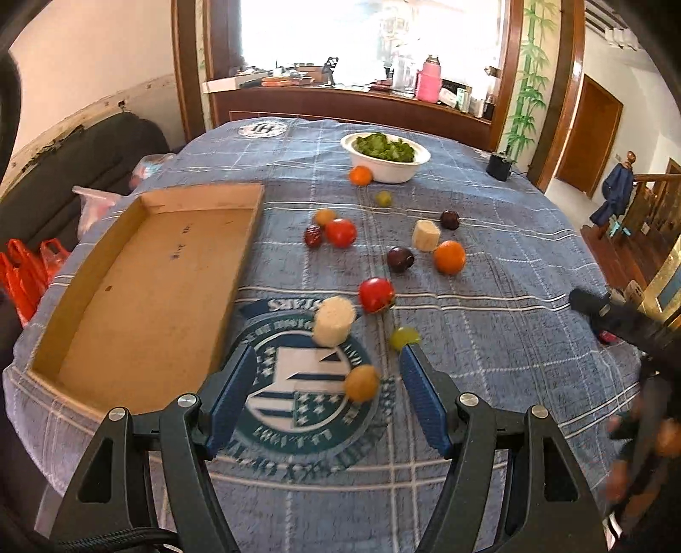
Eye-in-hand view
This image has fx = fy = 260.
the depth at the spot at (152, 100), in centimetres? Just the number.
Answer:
98.8
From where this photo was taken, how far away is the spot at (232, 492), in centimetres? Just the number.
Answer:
12.2
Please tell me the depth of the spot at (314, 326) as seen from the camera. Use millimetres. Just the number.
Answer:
202
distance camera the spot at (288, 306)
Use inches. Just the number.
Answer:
9.2
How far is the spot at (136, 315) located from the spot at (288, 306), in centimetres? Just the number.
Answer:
15.8
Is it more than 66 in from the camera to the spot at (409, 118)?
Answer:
No.
